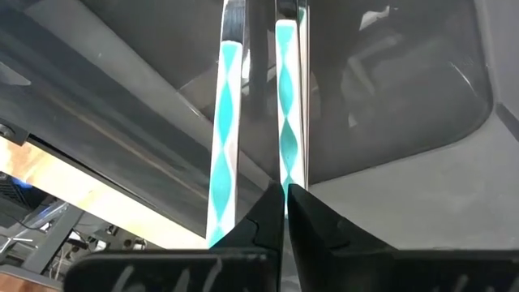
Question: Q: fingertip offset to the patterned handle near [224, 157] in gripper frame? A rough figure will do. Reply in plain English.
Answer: My fingers reach the patterned handle near [224, 157] once I move 0.02 m left, 0.02 m up and 0.02 m back.

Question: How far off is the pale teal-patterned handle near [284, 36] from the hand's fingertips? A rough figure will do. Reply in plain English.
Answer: The gap from the gripper tips to the pale teal-patterned handle near [284, 36] is around 0.06 m.

